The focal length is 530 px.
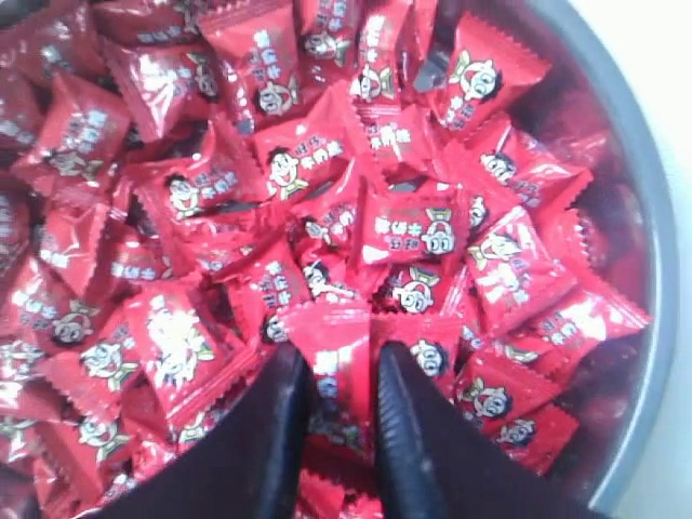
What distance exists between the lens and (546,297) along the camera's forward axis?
161 mm

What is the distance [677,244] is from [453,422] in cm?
10.6

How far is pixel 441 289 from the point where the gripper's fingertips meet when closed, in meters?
0.061

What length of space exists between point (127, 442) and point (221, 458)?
0.118 meters

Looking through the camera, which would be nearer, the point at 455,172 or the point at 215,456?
the point at 215,456

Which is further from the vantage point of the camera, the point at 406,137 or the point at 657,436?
the point at 657,436

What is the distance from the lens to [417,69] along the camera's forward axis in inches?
6.99

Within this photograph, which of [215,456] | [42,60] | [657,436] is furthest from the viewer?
[657,436]

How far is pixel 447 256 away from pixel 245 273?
0.062 meters

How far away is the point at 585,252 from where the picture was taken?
0.172 m

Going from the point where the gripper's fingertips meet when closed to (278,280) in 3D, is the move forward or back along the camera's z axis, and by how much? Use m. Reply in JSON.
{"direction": "forward", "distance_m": 0.040}

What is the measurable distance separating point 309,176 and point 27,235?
0.297 feet

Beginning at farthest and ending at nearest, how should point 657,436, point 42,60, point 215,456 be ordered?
point 657,436, point 42,60, point 215,456

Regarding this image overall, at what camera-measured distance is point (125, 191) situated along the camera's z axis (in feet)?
0.568

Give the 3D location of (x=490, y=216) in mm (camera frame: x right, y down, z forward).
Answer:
(47, -6, 174)

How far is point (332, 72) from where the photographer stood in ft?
0.594

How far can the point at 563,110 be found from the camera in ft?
0.549

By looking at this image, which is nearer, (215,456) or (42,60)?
(215,456)

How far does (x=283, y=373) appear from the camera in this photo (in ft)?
0.321

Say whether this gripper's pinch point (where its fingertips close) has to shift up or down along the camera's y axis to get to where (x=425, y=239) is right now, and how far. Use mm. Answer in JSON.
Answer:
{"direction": "up", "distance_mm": 31}

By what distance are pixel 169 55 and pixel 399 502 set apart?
0.143 metres

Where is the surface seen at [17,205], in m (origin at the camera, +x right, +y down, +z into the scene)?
(-0.102, -0.009, 0.169)

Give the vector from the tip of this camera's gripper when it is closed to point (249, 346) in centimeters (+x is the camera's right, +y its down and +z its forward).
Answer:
(-2.8, 0.1, 3.9)

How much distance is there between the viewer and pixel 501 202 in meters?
0.173

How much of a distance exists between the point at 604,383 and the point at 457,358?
0.147ft

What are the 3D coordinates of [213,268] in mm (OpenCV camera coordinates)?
(-42, 10, 170)

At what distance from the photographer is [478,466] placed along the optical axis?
71 mm
